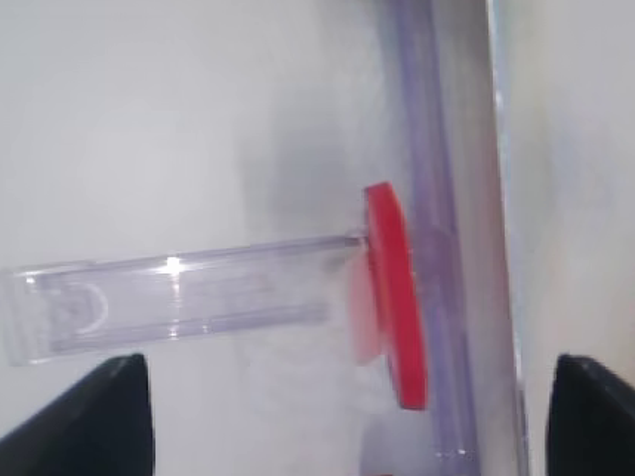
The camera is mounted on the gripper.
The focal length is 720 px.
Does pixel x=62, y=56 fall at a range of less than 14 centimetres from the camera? Nope
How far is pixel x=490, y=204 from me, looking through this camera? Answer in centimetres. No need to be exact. 29 centimetres, roughly.
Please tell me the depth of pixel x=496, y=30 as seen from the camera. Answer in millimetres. About 279 millimetres.
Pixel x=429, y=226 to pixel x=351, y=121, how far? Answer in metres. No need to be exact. It's about 0.05 metres.
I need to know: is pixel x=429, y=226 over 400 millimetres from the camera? Nope
